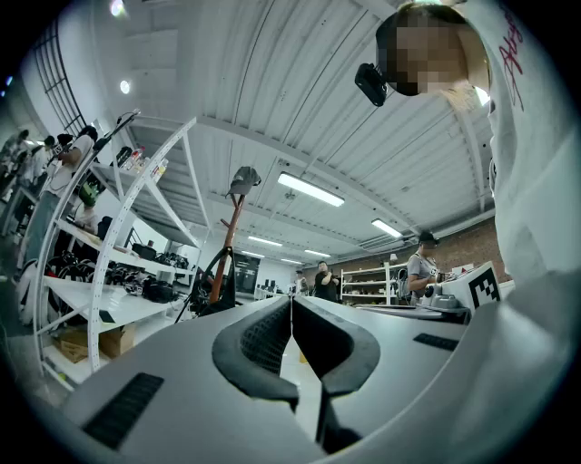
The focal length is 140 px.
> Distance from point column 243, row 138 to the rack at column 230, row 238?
About 1.59 m
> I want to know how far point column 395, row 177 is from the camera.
About 1.96 m
